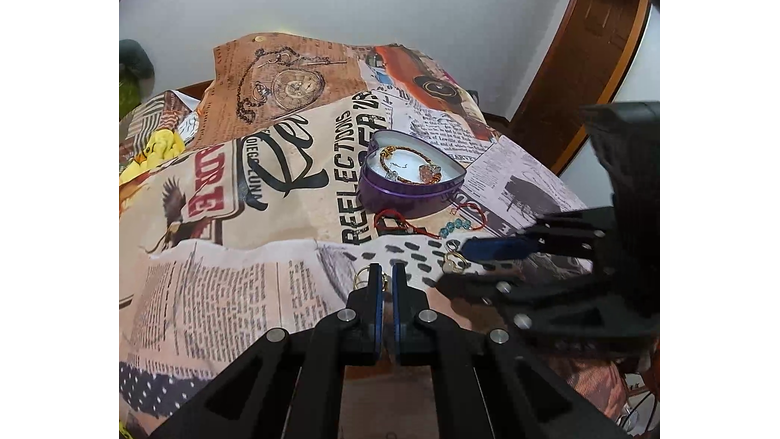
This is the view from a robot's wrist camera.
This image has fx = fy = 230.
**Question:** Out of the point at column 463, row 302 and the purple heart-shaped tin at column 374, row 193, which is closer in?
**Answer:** point at column 463, row 302

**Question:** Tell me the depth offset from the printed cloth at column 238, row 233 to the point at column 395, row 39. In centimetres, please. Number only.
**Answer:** 97.9

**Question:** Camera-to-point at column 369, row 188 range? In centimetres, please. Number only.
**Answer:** 17.6

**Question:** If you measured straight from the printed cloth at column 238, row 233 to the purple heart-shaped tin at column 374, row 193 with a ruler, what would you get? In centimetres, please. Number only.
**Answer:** 11.5

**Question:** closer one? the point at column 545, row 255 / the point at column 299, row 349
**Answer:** point at column 299, row 349

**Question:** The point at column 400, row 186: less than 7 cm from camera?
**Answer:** No

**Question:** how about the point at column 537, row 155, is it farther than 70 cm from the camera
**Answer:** Yes

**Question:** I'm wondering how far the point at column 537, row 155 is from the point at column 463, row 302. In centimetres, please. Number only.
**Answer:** 213.6

